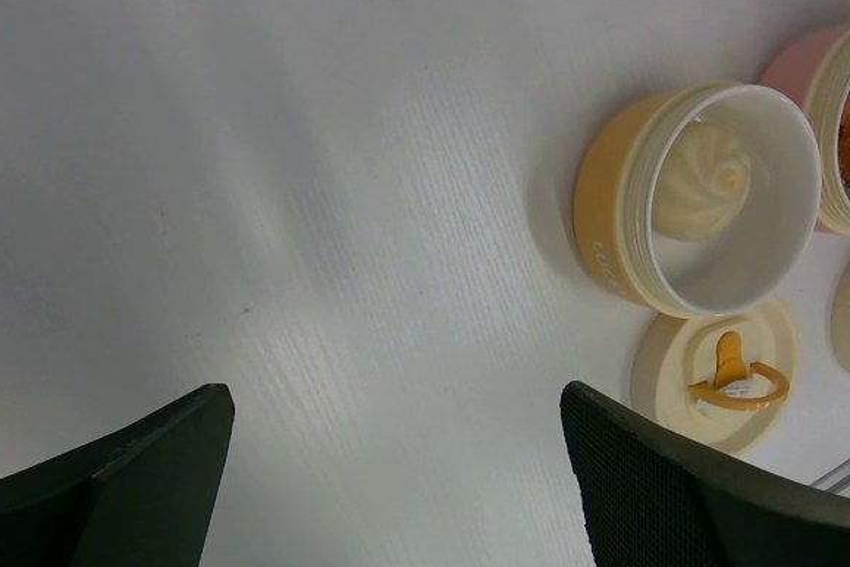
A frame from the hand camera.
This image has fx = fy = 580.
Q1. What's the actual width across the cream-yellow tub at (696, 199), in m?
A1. Approximately 0.122m.

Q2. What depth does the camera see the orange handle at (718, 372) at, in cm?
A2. About 34.3cm.

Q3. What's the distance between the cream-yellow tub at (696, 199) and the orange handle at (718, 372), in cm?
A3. I get 12.2cm.

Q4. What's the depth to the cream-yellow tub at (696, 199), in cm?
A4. Roughly 27.7cm from the viewpoint.

